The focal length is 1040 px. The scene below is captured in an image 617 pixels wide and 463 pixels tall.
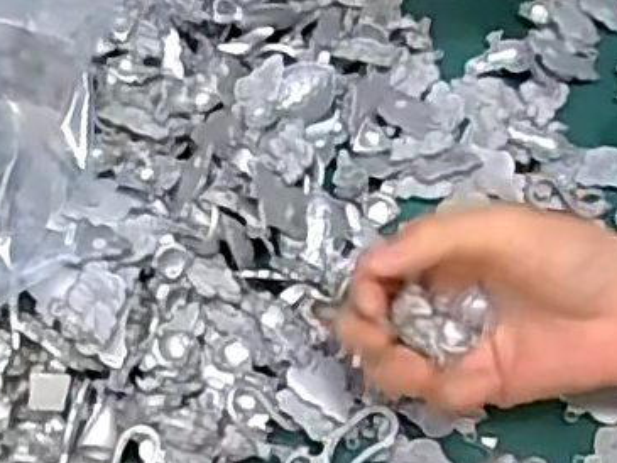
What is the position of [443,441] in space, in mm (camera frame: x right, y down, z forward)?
(55, 86, 432)

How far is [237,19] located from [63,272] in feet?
0.525

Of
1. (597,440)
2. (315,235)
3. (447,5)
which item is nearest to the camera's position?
(597,440)

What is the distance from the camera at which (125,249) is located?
426mm

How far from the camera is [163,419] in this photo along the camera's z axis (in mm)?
413

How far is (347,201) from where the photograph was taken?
48.6 cm

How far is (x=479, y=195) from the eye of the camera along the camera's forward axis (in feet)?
1.610

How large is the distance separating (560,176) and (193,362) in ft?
0.630

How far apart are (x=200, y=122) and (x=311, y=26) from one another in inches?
3.85

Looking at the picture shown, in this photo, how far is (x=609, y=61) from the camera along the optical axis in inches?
20.52

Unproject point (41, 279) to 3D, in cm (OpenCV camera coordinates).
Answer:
(-10.7, 1.9, 41.5)

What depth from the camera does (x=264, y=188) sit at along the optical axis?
457 mm

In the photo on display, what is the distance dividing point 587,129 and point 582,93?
0.072 ft

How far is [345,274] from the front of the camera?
1.487ft

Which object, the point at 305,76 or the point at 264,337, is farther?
the point at 305,76

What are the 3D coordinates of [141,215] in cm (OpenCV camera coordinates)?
(-7.3, -0.7, 44.9)

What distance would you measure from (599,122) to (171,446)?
0.843ft

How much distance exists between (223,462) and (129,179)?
5.02 inches

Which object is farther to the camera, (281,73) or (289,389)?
(281,73)

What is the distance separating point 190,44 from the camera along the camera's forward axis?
21.04 inches

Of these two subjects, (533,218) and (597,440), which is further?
(597,440)

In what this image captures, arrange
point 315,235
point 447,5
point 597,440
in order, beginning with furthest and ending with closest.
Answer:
1. point 447,5
2. point 315,235
3. point 597,440

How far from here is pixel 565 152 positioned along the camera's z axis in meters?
0.494
